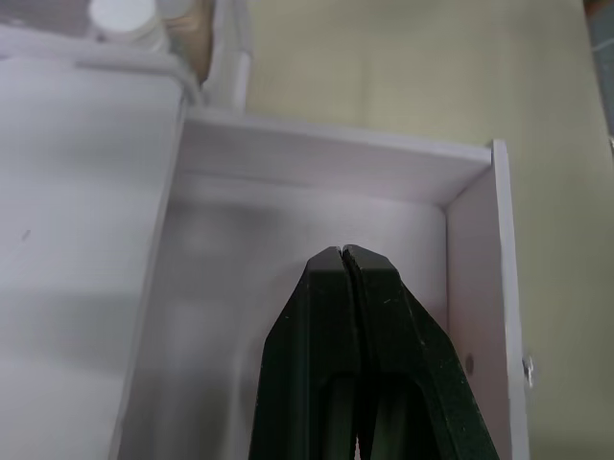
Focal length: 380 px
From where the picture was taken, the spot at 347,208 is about 5.5 in away.
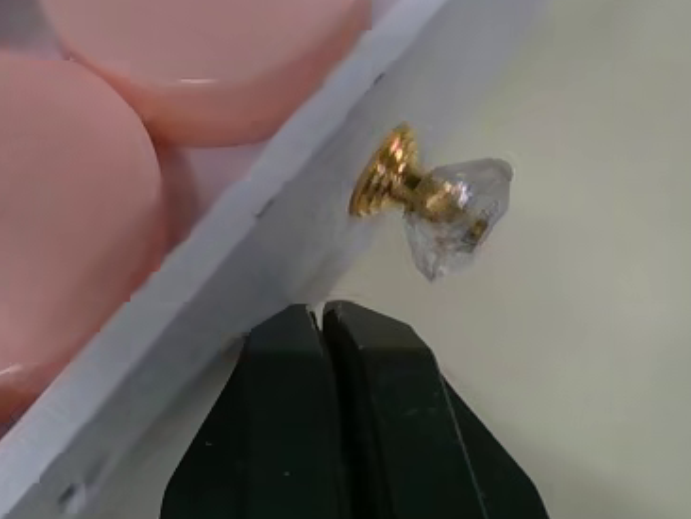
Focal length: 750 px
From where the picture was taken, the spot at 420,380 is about 2.8 in away.
